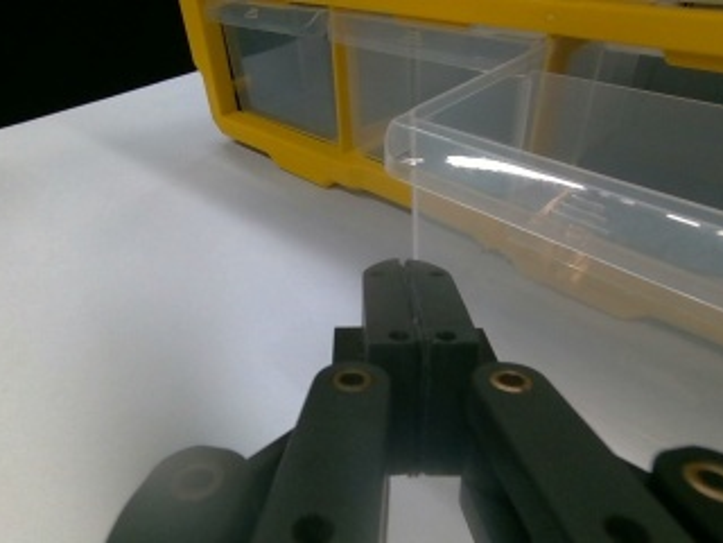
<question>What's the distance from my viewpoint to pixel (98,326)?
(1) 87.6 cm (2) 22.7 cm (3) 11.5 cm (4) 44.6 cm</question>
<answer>(2)</answer>
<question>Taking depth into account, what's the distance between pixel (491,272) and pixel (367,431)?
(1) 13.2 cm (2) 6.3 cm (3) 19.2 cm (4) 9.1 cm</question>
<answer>(3)</answer>
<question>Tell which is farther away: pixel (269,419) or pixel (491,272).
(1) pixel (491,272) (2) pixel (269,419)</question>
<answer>(1)</answer>
